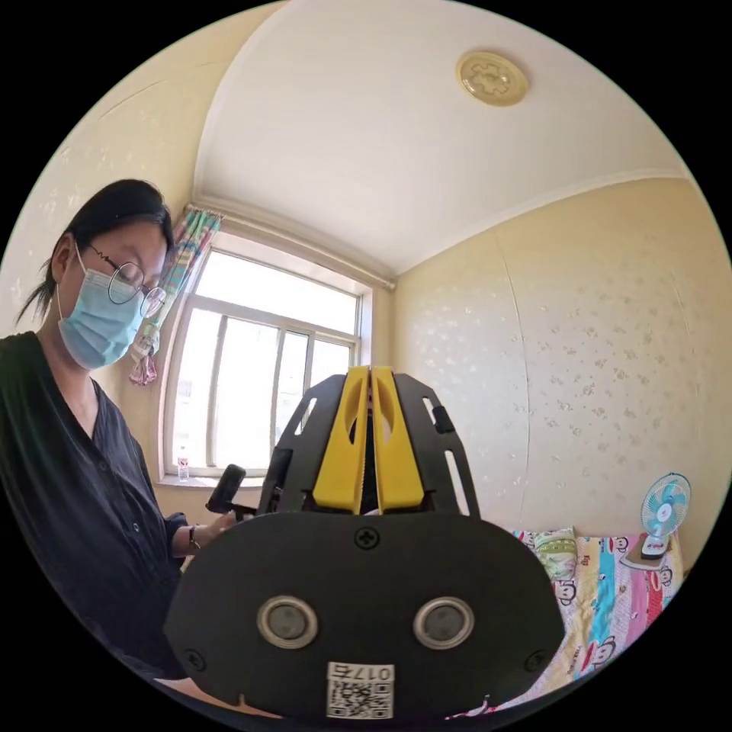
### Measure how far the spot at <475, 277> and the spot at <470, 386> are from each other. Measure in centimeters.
95.3 cm

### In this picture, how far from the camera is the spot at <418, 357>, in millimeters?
2041 mm

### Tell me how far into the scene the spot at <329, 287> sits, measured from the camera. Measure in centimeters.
235.0 cm

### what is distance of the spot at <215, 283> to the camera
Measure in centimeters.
162.1 cm

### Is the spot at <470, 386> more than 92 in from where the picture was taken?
No

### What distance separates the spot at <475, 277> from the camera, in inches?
63.8 in

